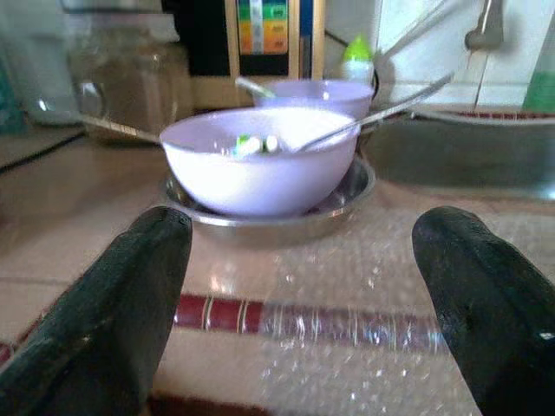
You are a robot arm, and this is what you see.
- Estimate how far the steel dish @ (286, 222) lies from the surface at (99, 190) in the physical scene. Report lengths in inches. Format: JSON
- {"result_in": 8.3}
- Estimate the camera's range to the steel dish @ (286, 222). Report lengths in inches. Format: JSON
- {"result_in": 8.5}
- What's the distance to the surface at (141, 121) from the camera position? Report lengths in inches. Format: JSON
- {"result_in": 16.1}
- between the surface at (61, 308) and the surface at (99, 190) which is further from camera
Format: JSON
- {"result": "surface at (99, 190)"}
- Determine whether the surface at (275, 78) is positioned farther from the camera than the surface at (460, 34). Format: JSON
- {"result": false}
